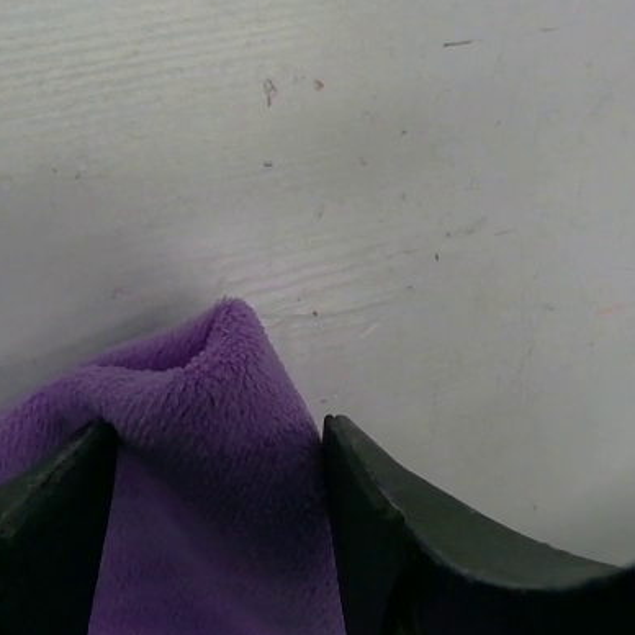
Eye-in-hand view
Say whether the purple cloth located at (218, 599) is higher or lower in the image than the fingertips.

Lower.

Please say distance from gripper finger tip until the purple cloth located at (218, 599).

2.4 inches.

